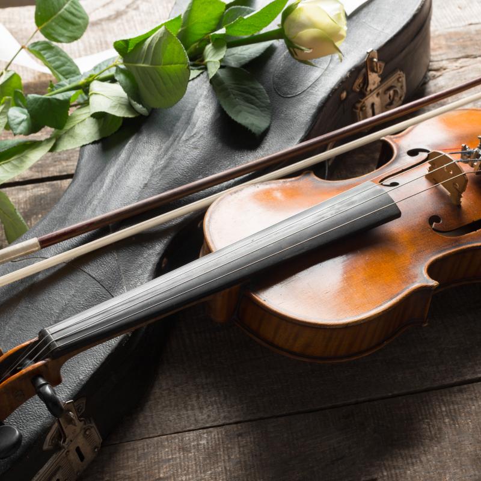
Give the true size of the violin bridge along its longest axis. 4.4 centimeters
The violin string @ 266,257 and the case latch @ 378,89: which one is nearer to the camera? The violin string
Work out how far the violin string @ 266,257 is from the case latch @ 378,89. 25.4 centimeters
